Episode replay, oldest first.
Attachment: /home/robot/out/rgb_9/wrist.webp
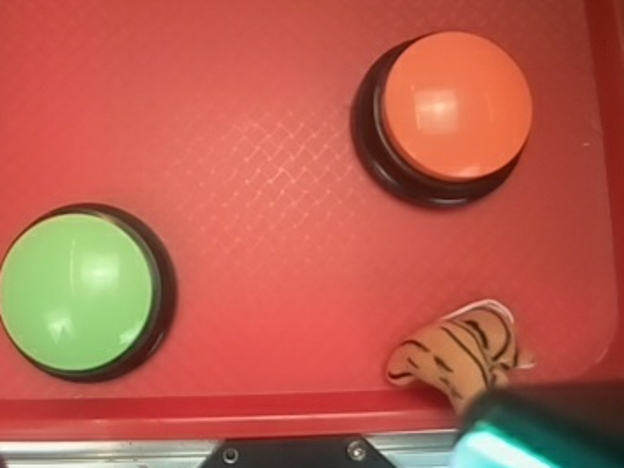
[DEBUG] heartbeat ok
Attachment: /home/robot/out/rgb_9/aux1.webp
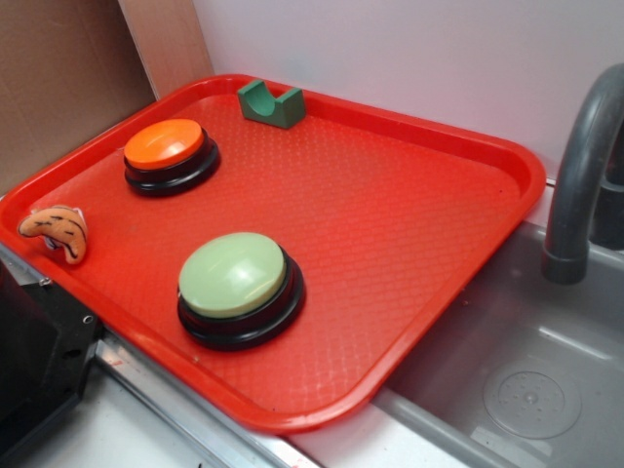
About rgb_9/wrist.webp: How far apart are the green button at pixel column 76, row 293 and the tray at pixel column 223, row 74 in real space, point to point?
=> about 13.5 cm
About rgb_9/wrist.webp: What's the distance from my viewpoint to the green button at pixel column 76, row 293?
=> about 24.3 cm
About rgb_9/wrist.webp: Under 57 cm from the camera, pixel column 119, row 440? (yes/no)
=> yes
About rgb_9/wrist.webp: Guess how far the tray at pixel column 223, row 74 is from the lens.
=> about 30.0 cm
